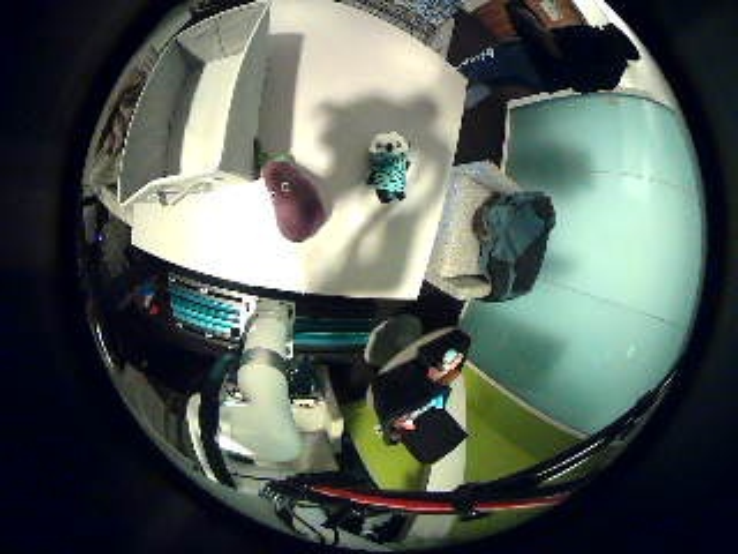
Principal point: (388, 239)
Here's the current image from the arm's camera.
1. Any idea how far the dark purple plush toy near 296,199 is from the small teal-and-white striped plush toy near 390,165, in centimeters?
19.6 centimeters.
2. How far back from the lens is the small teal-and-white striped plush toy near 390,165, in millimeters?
337 millimeters.
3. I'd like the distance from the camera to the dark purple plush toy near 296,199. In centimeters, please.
24.0 centimeters.
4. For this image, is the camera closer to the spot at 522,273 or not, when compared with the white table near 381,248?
No.
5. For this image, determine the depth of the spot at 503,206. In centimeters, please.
102.3 centimeters.
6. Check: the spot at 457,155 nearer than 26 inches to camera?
No.
